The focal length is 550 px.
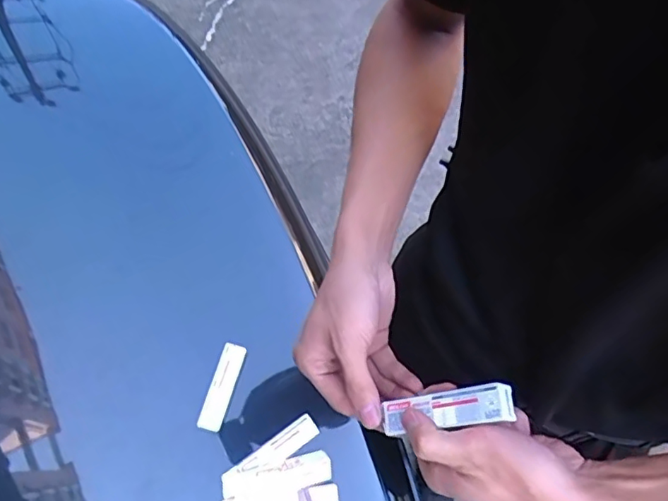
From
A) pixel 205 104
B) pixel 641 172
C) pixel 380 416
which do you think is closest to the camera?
pixel 641 172

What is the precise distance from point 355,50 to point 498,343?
1.818 m

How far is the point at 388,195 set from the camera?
18.94 inches

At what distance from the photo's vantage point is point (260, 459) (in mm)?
610

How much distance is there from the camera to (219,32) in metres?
2.254

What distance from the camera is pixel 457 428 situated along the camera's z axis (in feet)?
1.273

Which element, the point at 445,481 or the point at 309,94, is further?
the point at 309,94

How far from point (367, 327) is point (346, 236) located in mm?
78

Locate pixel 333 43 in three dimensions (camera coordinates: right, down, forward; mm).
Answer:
(-1, -807, 2141)

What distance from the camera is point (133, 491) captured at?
61.6 cm

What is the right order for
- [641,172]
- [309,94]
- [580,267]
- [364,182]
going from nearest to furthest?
[641,172] → [580,267] → [364,182] → [309,94]

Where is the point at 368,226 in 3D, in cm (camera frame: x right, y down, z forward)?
(3.0, -2.1, 46.7)

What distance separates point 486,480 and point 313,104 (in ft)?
5.987

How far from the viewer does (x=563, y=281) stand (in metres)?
0.384

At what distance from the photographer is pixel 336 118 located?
6.487ft

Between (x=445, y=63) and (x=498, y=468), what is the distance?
1.109 feet

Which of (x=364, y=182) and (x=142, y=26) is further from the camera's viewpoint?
(x=142, y=26)

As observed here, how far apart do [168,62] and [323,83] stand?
783 millimetres

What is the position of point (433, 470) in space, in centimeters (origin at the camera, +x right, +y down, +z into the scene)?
(7.1, 15.6, 39.0)

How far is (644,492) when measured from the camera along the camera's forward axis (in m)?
0.360

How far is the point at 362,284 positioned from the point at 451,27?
25.3cm

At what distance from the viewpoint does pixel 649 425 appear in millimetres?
453
